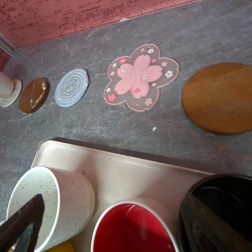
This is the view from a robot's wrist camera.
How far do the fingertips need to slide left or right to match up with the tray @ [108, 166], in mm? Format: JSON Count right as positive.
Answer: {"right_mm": -5}
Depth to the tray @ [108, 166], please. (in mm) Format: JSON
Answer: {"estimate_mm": 250}
